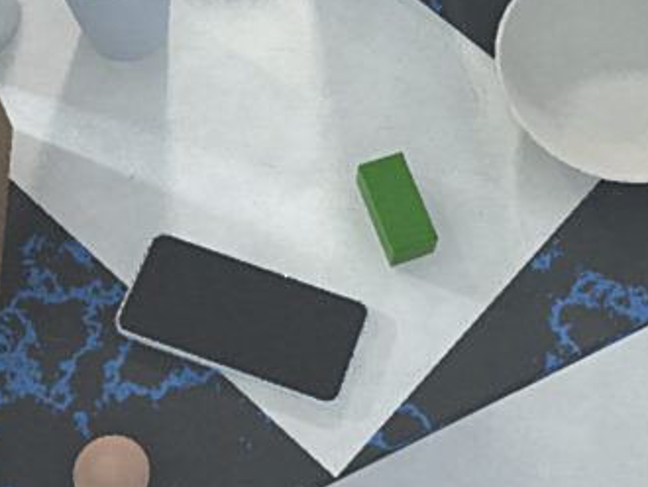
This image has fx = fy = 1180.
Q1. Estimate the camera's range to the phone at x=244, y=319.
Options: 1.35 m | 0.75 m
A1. 0.75 m

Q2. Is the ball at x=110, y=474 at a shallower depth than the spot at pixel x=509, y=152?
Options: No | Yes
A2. Yes

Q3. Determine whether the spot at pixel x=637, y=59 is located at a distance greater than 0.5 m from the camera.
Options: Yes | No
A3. Yes

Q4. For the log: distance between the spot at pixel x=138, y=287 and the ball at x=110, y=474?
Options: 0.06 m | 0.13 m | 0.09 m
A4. 0.13 m

